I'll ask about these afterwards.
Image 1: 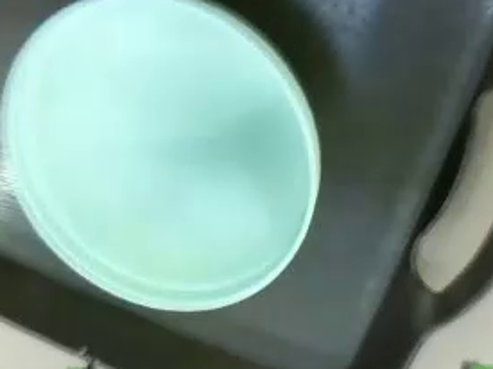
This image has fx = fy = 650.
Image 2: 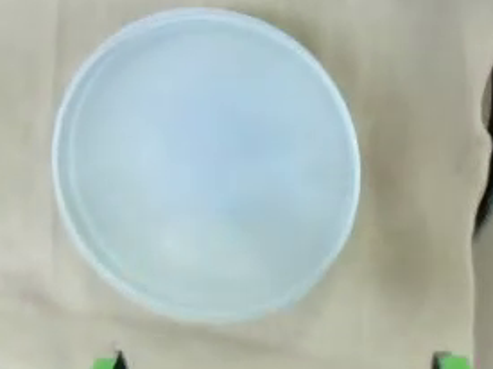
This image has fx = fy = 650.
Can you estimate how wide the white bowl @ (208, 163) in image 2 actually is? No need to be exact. Approximately 5 in.
